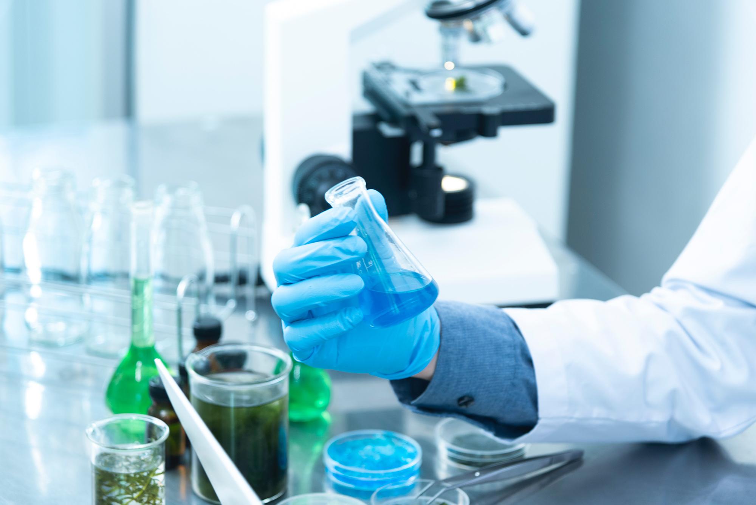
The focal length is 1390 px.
Q: Measure the width of the blue nitrile glove seen at [337, 306] from the image. In inches, please. No need to be exact.
A: 4in
Q: teleop here, will the gray shirt cuff seen at [477, 373] fit between the pads at 2.5in open?
A: no
Q: Where along the depth axis is the gray shirt cuff seen at [477, 373], counting from the camera? In inches, please. No need to be exact.
A: 36in
